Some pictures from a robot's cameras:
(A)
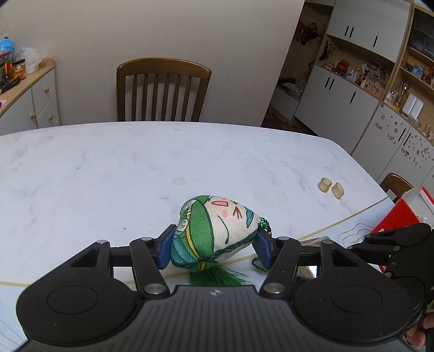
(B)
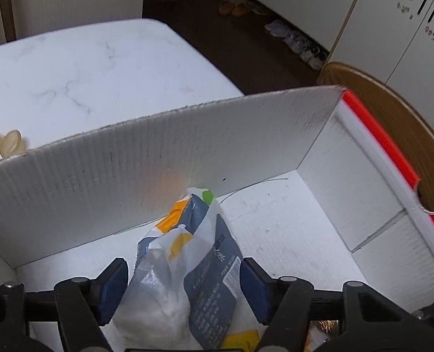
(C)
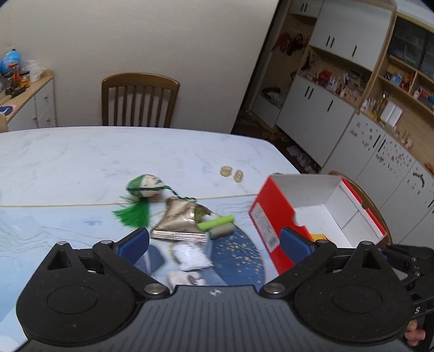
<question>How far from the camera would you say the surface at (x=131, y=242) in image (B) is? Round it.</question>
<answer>9 inches.</answer>
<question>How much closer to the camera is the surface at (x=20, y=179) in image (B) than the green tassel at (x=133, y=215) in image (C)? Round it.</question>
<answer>9 inches.</answer>
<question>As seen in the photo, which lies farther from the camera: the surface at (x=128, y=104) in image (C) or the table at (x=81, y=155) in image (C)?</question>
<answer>The surface at (x=128, y=104) in image (C).</answer>
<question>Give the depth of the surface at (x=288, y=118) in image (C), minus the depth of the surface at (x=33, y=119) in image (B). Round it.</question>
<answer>89 inches.</answer>
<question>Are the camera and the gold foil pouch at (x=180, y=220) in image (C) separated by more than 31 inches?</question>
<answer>No.</answer>
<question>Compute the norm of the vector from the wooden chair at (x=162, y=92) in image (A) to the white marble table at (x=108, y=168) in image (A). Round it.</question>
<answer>31 inches.</answer>
